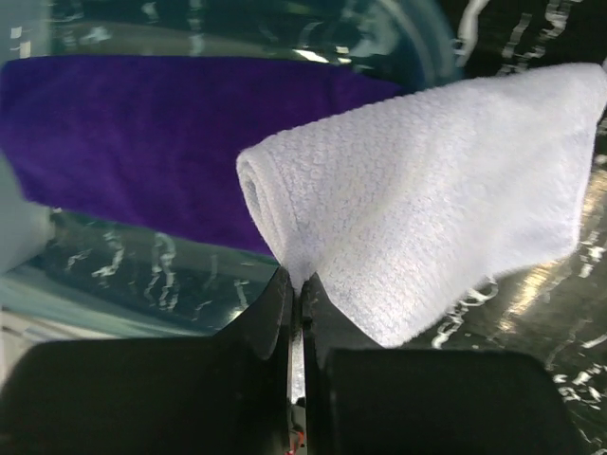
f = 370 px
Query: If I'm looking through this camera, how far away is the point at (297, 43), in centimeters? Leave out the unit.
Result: 25.2
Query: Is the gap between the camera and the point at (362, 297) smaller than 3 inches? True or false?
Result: False.
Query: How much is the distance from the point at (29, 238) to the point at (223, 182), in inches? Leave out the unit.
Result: 10.0
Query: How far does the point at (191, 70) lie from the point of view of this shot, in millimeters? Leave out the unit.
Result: 256
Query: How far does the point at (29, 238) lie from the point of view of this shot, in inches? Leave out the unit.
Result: 14.8
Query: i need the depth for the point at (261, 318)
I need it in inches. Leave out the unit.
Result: 3.6
